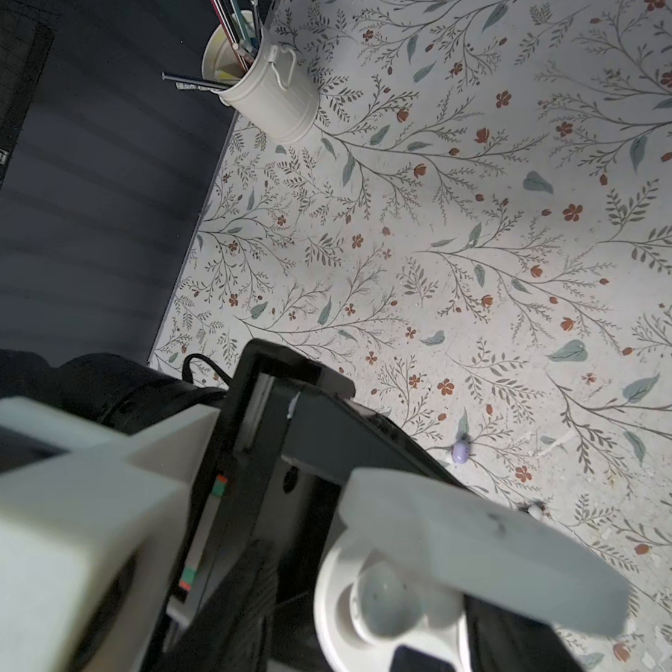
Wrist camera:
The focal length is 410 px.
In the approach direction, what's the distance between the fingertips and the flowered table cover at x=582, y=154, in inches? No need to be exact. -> 14
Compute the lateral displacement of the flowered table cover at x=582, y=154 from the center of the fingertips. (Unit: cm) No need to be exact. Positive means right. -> 20
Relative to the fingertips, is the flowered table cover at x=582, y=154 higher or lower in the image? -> higher
